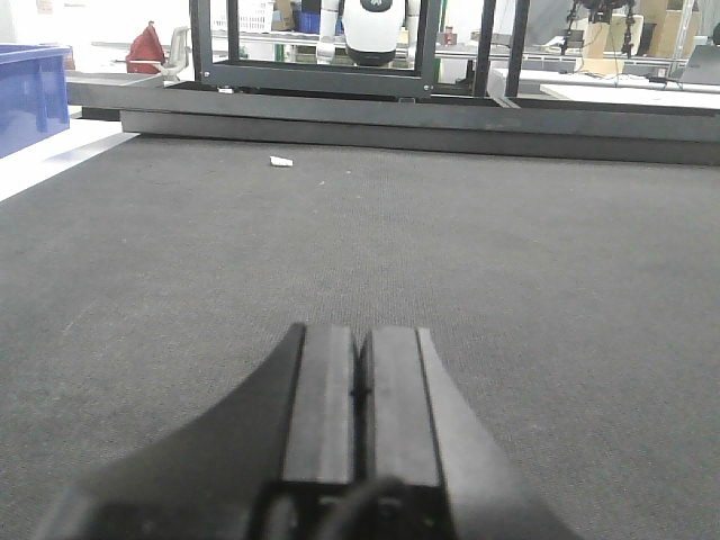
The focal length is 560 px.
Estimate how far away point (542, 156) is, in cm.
95.4
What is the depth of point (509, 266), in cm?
52.8
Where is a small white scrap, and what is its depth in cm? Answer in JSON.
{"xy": [279, 161], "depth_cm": 82.3}
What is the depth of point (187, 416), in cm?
31.4
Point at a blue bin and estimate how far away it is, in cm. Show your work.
Pixel: (32, 95)
Edges: (34, 45), (34, 143)
Span in pixels = 143 - 45 = 98 px
True span ≈ 14.8 cm
Depth = focal length * true span / span in pixels = 560 * 14.8 / 98 = 84.6 cm
